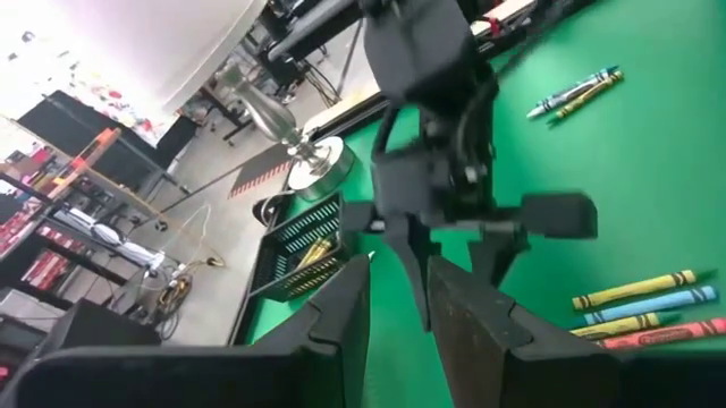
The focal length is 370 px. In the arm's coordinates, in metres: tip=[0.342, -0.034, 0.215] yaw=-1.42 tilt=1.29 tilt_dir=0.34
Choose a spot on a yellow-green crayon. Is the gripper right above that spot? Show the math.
Yellow-green crayon: at (686, 277)
Spot straight below the gripper: below the picture
Offset right in the picture: about 0.113 m
Offset up in the picture: about 0.089 m
Picture right, in the arm's axes = (cos(yaw), sin(yaw)) = (cos(-1.42), sin(-1.42)) = (0.150, -0.989)
Picture up, in the arm's axes = (-sin(yaw), cos(yaw)) = (0.989, 0.150)
Move = offset right * picture right + offset up * picture up = 0.113 * (0.150, -0.989) + 0.089 * (0.989, 0.150) = (0.105, -0.098) m
New position = tip + move = (0.342, -0.034) + (0.105, -0.098) = (0.447, -0.132) m
Length of the move = sqrt(0.105^2 + (-0.098)^2) = 0.144 m
Lined up (within 0.02 m)? 0.144 >= 0.02, so no
